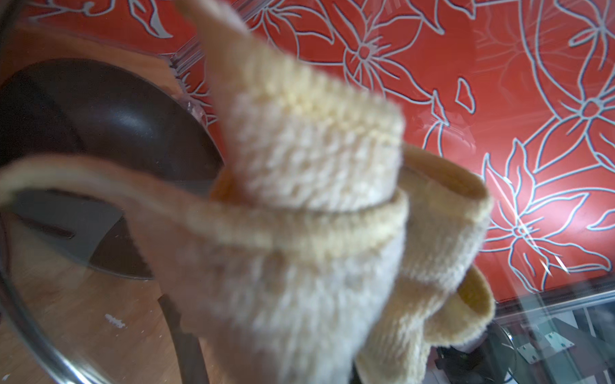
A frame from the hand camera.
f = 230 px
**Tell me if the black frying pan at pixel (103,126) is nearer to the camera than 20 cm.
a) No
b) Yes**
a) No

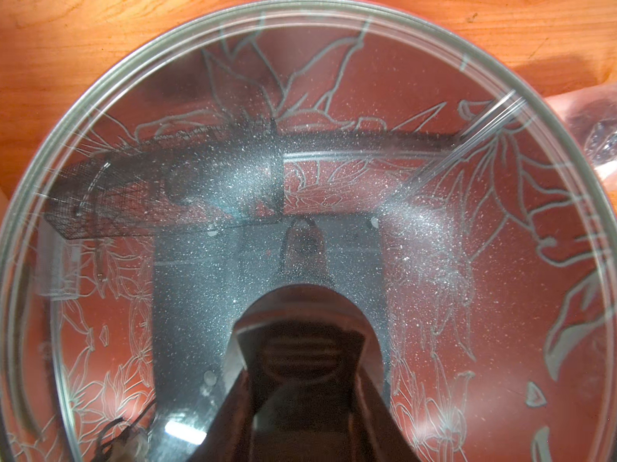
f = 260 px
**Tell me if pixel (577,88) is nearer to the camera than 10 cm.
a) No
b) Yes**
a) No

